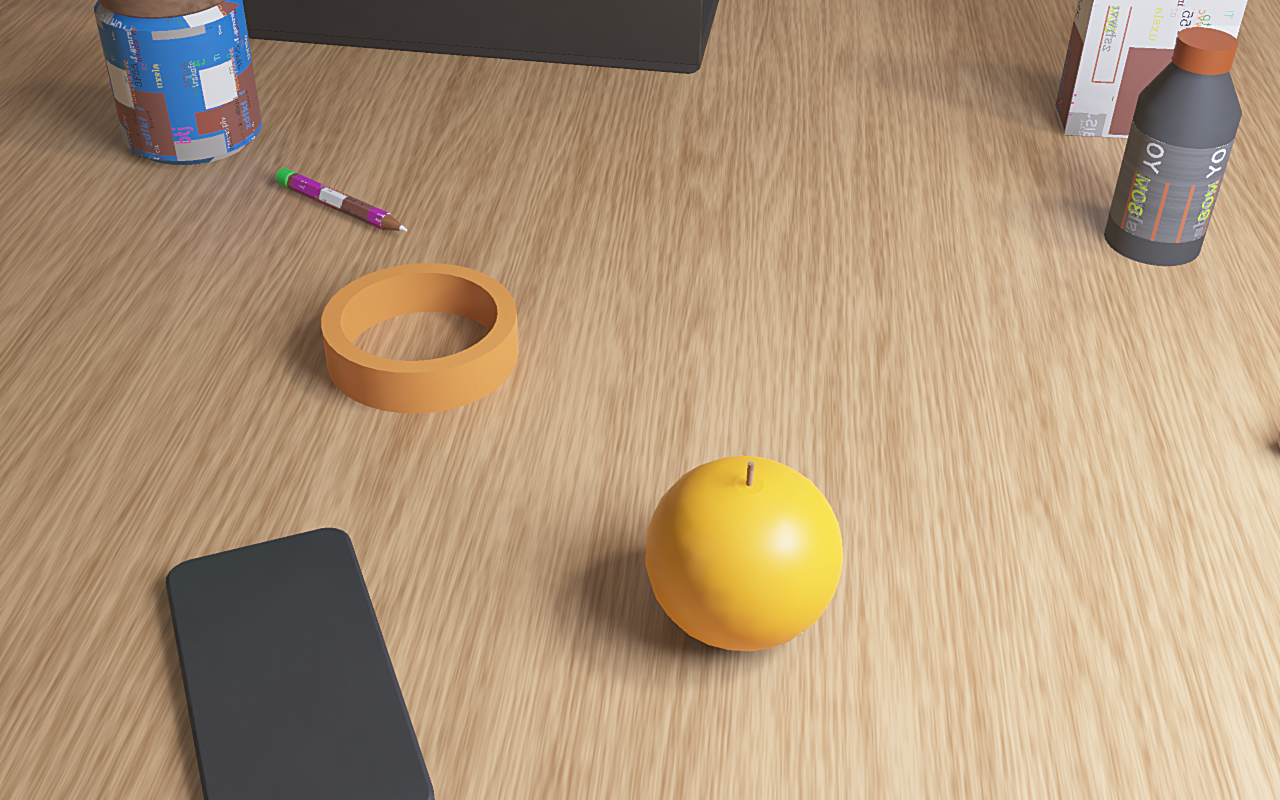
Estimate the distance between the camera and pixel column 131, row 99. Tell me briefly.
32.6 inches, roughly.
So which is further, pixel column 324, row 682 or the pencil seen at column 337, row 200? Tell me briefly.
Probably the pencil seen at column 337, row 200.
Measure the straight-line distance from the bottle seen at column 1177, row 153 to the pencil seen at column 337, row 200. Tell me briefly.
~18.1 inches
Give me the range from the camera to pixel column 210, row 587. Tell me briefly.
Approximately 22.3 inches.
Range to the bottle seen at column 1177, row 153? Tell me briefly.
About 29.2 inches from the camera.
